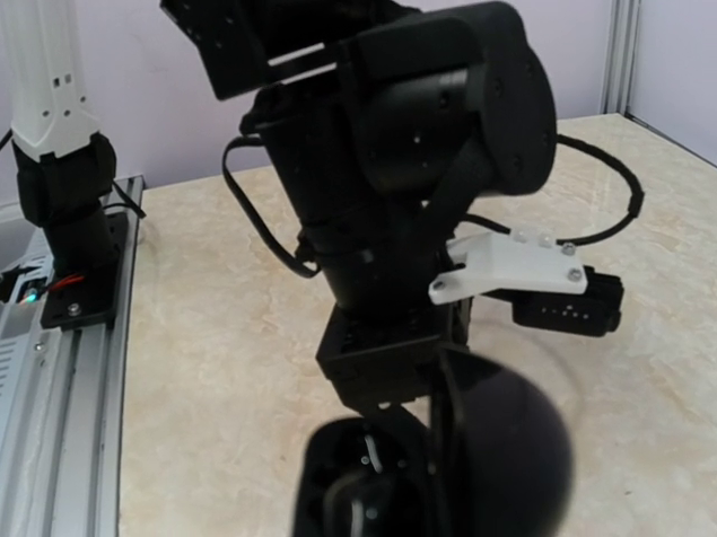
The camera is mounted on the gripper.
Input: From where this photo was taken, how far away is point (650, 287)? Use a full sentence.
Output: Point (650, 287) lies at roughly 47.3 cm from the camera.
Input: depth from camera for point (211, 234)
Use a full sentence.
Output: The range from the camera to point (211, 234) is 59.8 cm.
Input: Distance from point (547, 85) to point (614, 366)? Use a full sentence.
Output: The distance from point (614, 366) to point (547, 85) is 26.6 cm.
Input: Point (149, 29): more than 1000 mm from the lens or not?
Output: no
